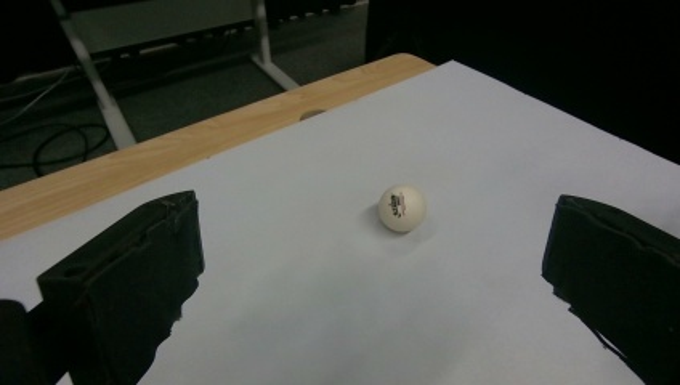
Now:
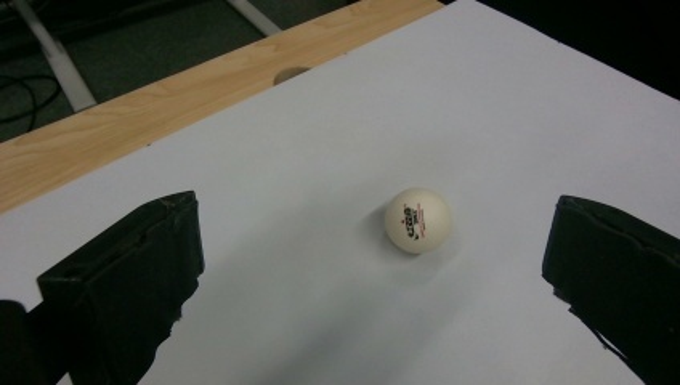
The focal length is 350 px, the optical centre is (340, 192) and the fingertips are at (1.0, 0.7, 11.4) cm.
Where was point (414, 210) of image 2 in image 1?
[397, 197]
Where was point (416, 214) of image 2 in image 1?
[399, 199]
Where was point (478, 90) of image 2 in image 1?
[458, 126]
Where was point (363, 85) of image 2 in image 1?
[367, 122]
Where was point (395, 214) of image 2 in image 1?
[384, 202]
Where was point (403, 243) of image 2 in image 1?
[390, 221]
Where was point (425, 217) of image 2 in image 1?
[406, 201]
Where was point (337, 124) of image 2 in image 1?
[345, 148]
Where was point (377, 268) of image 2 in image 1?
[370, 244]
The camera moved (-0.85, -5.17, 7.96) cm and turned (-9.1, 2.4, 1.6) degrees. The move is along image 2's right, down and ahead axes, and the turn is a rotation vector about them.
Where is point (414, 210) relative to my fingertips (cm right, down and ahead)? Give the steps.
In image 1: (397, 197)
Lens distortion: small
Without the rotation = (397, 197) rotated by (9.1, -2.4, -1.6) degrees = (382, 140)
Shift in y = 140 - 210 = -70 px
Pixels from centre = 140 - 192 = -52 px
Depth = (focal length × move down - pixels from centre × move ahead) / shift = (350 × (-5.17) - (-52) × 7.96) / (-70) = (-1809.5 - (-413.92)) / (-70) = -1395.58 / (-70) = 19.9 cm
Right of the camera = (x - centre x) × depth / focal length = (414 - 340) × 19.9 / 350 = 4.2 cm
Down from the camera = (y - centre y) × depth / focal length = (210 - 192) × 19.9 / 350 = 1.0 cm
From the fingertips = (right, down, depth) - fingertips = (4.2, 1.0, 19.9) - (1.0, 0.7, 11.4) = (3.2, 0.3, 8.5) cm
Would closing now pinch that exact spot? no
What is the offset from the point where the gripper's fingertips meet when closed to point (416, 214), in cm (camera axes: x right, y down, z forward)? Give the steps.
In image 1: (399, 199)
Lens distortion: small
Without the rotation = (399, 199) rotated by (9.1, -2.4, -1.6) degrees = (384, 142)
Shift in y = 142 - 214 = -72 px
Pixels from centre = 142 - 192 = -50 px
Depth = (focal length × move down - pixels from centre × move ahead) / shift = (350 × (-5.17) - (-50) × 7.96) / (-72) = (-1809.5 - (-398)) / (-72) = -1411.5 / (-72) = 19.6 cm
Right of the camera = (x - centre x) × depth / focal length = (416 - 340) × 19.6 / 350 = 4.3 cm
Down from the camera = (y - centre y) × depth / focal length = (214 - 192) × 19.6 / 350 = 1.2 cm
From the fingertips = (right, down, depth) - fingertips = (4.3, 1.2, 19.6) - (1.0, 0.7, 11.4) = (3.3, 0.5, 8.2) cm
Would closing now pinch that exact spot? no
